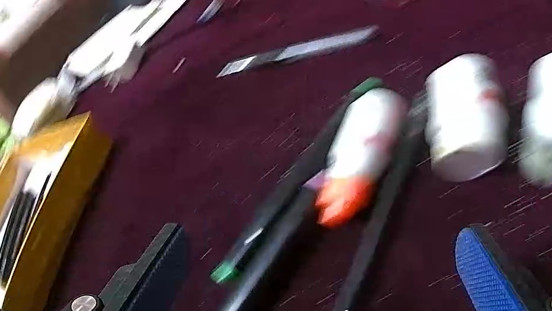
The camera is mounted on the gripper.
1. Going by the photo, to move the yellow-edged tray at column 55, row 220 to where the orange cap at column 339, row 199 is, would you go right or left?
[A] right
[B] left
[A]
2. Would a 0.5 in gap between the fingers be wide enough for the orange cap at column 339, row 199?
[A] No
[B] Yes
[A]
